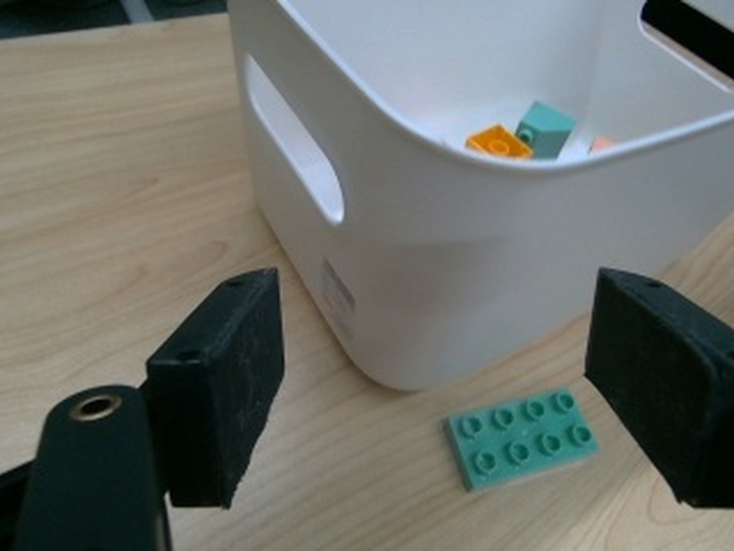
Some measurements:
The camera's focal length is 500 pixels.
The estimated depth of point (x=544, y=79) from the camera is 351 millimeters.
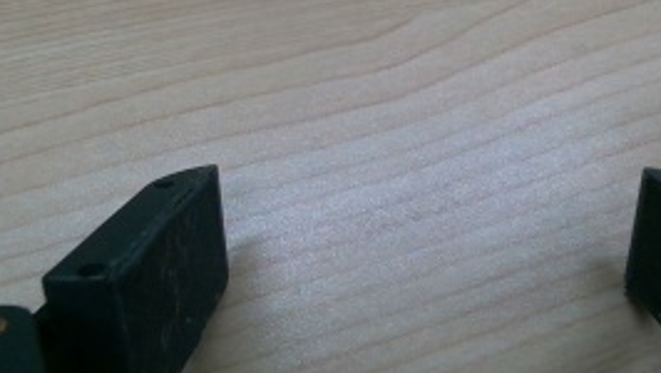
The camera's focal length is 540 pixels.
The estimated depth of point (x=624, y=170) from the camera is 110 millimeters.
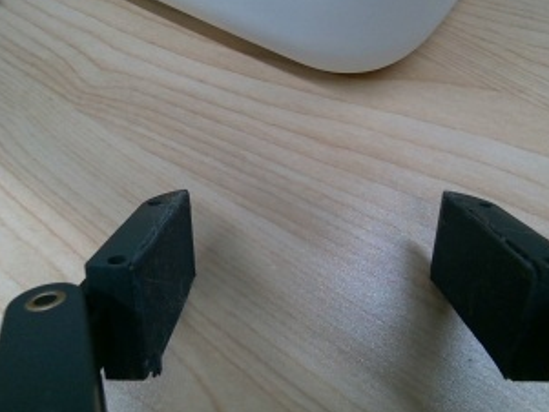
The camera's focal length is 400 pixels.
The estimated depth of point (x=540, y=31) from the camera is 149 millimeters.
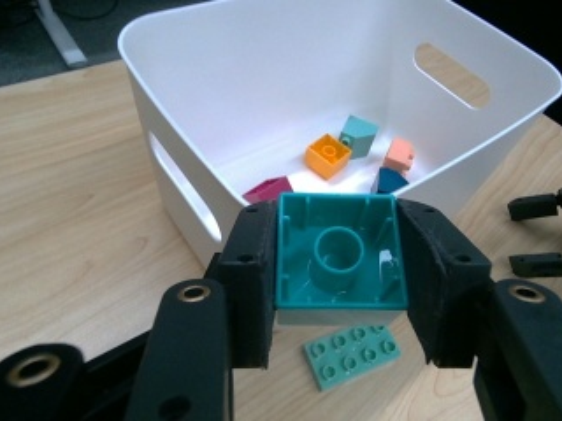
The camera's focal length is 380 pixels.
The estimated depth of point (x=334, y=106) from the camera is 396 millimeters.
